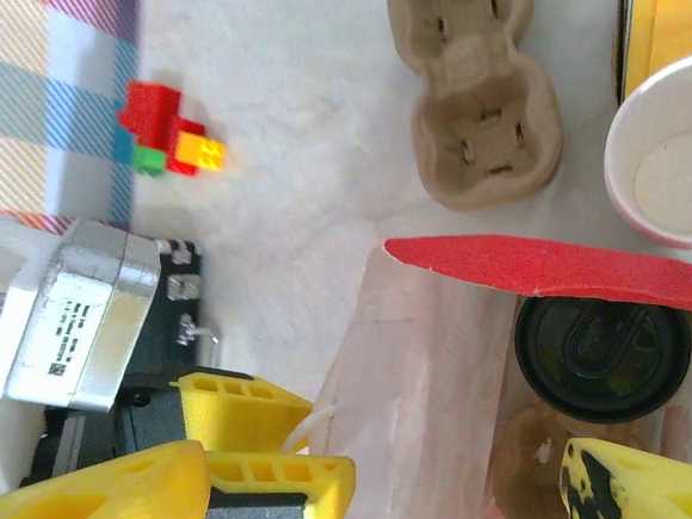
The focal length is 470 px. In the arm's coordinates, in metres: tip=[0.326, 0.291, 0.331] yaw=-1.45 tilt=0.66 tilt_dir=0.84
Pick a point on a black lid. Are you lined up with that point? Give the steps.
Black lid: pixel (605, 363)
Spot straight below the gripper: (538, 354)
Offset right in the picture: about 0.034 m
Offset up in the picture: about -0.003 m
Picture right, in the arm's axes = (cos(yaw), sin(yaw)) = (cos(-1.45), sin(-1.45)) = (0.121, -0.993)
Picture up, in the arm's axes = (-sin(yaw), cos(yaw)) = (0.993, 0.121)
Move = offset right * picture right + offset up * picture up = 0.034 * (0.121, -0.993) + (-0.003) * (0.993, 0.121) = (0.001, -0.034) m
Target = tip + move = (0.326, 0.291) + (0.001, -0.034) = (0.327, 0.257) m
Length of the move = sqrt(0.001^2 + (-0.034)^2) = 0.034 m
Lined up (within 0.02 m)? 0.034 >= 0.02, so no
